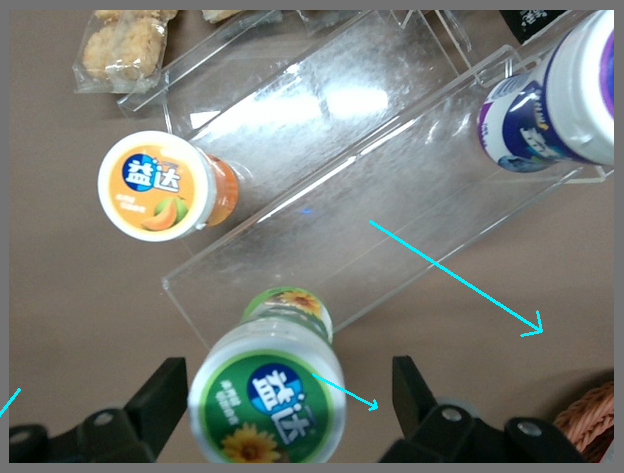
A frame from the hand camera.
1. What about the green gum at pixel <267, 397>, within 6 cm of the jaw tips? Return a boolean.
True
